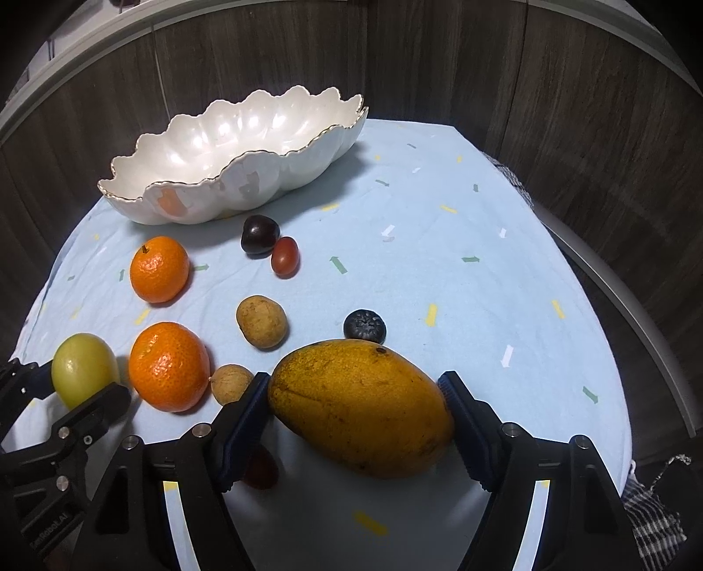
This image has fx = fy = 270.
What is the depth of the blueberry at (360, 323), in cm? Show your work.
Actual size ≈ 2.1 cm
Edge pixels: (344, 321), (386, 328)
Size in pixels = sqrt((386 - 344)^2 + (328 - 321)^2) = 43 px
Depth = focal length * actual size / size in pixels = 270 * 2.1 / 43 = 13.2 cm
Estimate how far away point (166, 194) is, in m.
0.129
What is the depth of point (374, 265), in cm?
16.8
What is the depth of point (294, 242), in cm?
16.7
